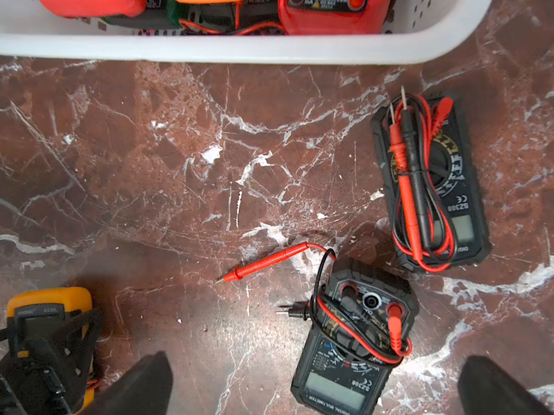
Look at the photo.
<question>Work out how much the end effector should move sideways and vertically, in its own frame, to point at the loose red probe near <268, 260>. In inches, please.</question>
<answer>Left 1.6 inches / down 3.3 inches.</answer>
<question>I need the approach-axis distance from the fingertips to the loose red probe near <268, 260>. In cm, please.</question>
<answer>15.5 centimeters.</answer>
